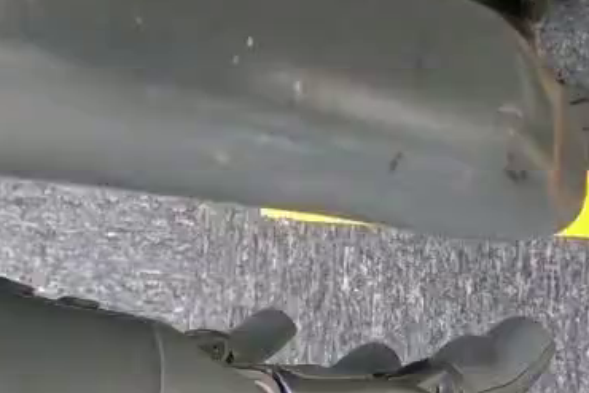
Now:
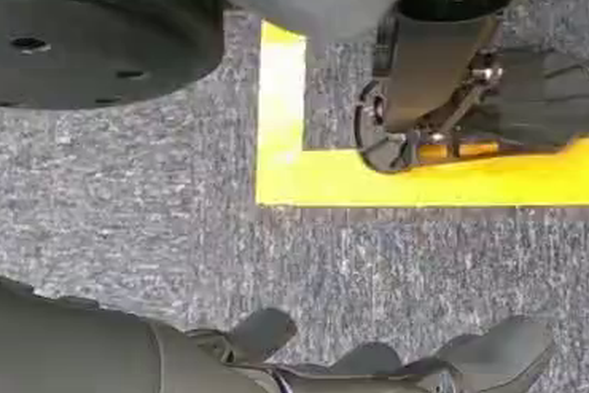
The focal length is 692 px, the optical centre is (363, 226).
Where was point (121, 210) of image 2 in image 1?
[127, 214]
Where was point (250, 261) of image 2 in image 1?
[252, 272]
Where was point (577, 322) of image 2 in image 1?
[574, 353]
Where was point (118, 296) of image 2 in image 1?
[120, 299]
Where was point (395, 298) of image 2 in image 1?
[394, 318]
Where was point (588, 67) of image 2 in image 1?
out of view
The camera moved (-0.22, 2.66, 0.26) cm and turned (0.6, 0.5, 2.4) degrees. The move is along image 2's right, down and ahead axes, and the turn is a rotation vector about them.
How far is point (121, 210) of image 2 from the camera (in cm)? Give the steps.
Match in image 1: (127, 214)
Lens distortion: small
Corrected for the turn = (127, 214) rotated by (-0.6, -0.5, -2.4) degrees = (120, 231)
Disparity in y = 231 − 210 = 21 px
Pixels from centre = 231 − 226 = 5 px
Depth = (focal length × move down − pixels from centre × move ahead) ÷ disparity = (692 × 2.66 − 5 × 0.26) ÷ 21 = (1840.72 − 1.3) ÷ 21 = 1839.42 ÷ 21 = 87.6 cm
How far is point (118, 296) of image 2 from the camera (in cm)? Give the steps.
Match in image 1: (120, 299)
Lens distortion: small
Corrected for the turn = (120, 299) rotated by (-0.6, -0.5, -2.4) degrees = (116, 317)
Disparity in y = 317 − 296 = 21 px
Pixels from centre = 317 − 226 = 91 px
Depth = (focal length × move down − pixels from centre × move ahead) ÷ disparity = (692 × 2.66 − 91 × 0.26) ÷ 21 = (1840.72 − 23.66) ÷ 21 = 1817.06 ÷ 21 = 86.5 cm
